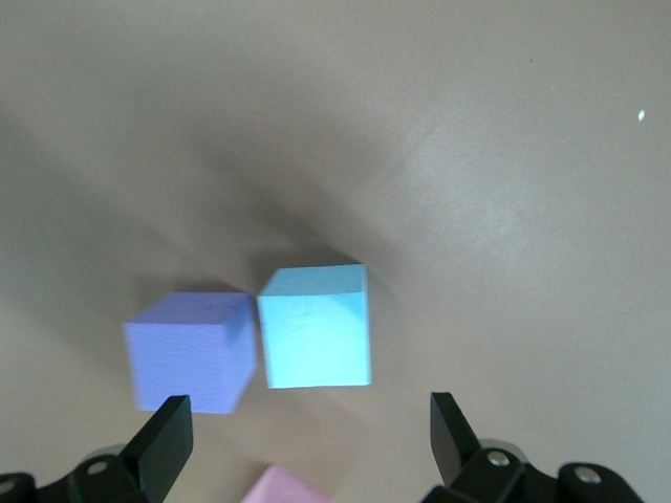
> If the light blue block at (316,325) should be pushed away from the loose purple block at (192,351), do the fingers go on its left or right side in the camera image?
Left.
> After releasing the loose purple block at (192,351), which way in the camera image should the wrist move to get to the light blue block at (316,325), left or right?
Right.
